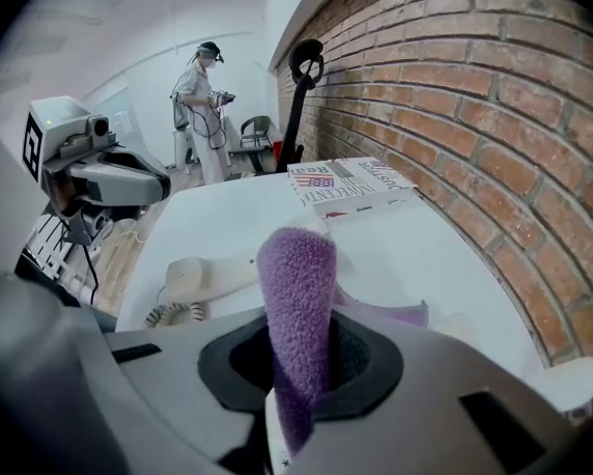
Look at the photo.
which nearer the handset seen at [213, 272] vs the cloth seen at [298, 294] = the cloth
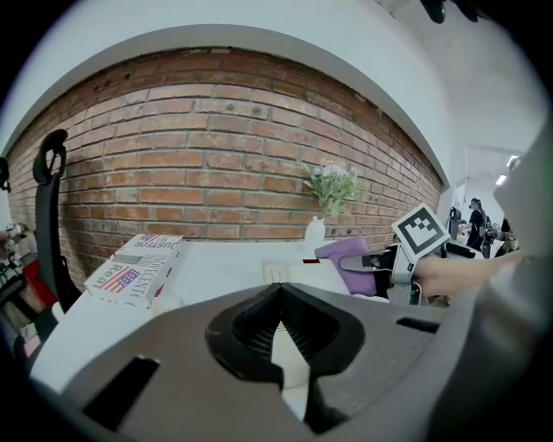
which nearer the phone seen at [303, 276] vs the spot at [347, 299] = the spot at [347, 299]
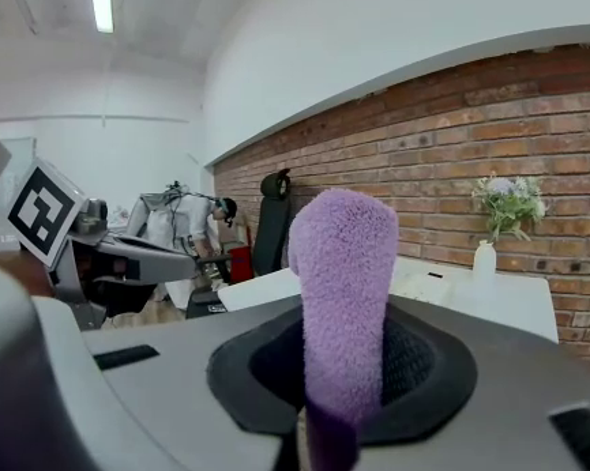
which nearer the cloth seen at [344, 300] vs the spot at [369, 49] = the cloth seen at [344, 300]
